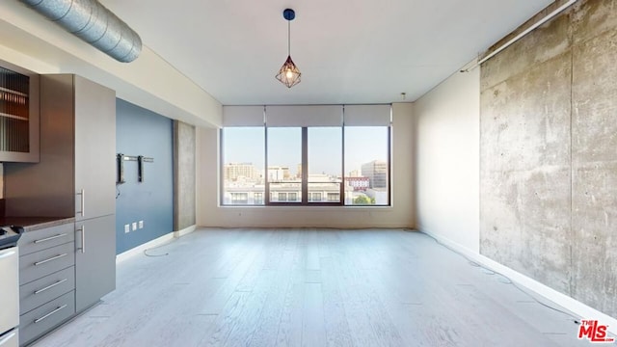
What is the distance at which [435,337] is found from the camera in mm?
2170

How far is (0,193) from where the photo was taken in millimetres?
2436

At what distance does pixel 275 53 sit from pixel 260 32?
56 cm

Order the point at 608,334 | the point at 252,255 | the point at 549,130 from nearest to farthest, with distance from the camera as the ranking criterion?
the point at 608,334 → the point at 549,130 → the point at 252,255

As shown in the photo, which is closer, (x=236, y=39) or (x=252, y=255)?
(x=236, y=39)

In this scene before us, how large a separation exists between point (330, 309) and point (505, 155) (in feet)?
9.03

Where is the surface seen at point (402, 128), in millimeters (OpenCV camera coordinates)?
(2131, -1016, 6387)

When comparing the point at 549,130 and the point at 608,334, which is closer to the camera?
the point at 608,334

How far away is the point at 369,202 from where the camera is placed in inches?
260

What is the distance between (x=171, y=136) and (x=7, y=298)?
4.15 metres

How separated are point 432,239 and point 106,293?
502cm

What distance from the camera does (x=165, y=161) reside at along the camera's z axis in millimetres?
5363

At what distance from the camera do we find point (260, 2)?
263 cm

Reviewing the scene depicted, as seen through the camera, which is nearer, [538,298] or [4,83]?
[4,83]

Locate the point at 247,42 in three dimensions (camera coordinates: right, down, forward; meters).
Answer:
(-0.75, -1.60, 3.44)

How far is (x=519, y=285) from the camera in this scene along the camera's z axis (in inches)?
123

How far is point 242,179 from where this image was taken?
6.76 metres

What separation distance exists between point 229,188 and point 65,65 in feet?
13.9

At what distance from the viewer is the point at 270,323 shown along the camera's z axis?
2.38 metres

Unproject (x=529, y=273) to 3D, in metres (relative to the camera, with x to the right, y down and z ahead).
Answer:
(2.39, 1.08, 3.04)

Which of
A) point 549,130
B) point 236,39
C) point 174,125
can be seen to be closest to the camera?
point 549,130

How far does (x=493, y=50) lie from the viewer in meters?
3.55

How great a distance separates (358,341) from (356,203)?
15.1 ft
